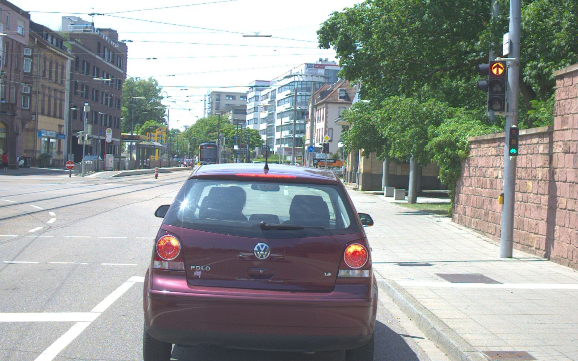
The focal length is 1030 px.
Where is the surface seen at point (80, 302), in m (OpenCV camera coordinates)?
(-2.07, 1.26, 10.35)

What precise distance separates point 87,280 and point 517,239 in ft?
24.0

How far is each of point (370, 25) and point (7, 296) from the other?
18.5m

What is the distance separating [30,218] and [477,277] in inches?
514

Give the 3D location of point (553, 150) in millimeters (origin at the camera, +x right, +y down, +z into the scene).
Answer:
(4340, -423, 16779)

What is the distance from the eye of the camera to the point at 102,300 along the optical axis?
34.6 ft

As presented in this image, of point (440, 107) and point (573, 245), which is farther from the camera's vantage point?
point (440, 107)

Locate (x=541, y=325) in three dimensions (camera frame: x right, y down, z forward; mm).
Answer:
(2259, 1309, 9175)

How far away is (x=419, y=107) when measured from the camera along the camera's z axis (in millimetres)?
40439

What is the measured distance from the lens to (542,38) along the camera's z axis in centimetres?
2415

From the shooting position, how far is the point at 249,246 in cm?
677

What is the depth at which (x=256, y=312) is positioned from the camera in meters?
6.65

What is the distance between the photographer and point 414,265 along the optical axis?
15.6 meters

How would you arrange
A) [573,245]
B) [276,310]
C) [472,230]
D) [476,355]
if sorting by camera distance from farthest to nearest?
[472,230] > [573,245] > [476,355] > [276,310]

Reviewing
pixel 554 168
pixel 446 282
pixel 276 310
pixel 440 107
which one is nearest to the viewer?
pixel 276 310

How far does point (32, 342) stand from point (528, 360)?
385 centimetres

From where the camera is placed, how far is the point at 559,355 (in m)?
7.79

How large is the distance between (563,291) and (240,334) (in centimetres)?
648

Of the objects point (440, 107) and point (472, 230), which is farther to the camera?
point (440, 107)

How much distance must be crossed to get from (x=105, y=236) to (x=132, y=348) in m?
11.0

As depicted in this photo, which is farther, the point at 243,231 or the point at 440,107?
the point at 440,107

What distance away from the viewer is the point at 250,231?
22.5 ft

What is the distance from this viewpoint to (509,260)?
1620cm
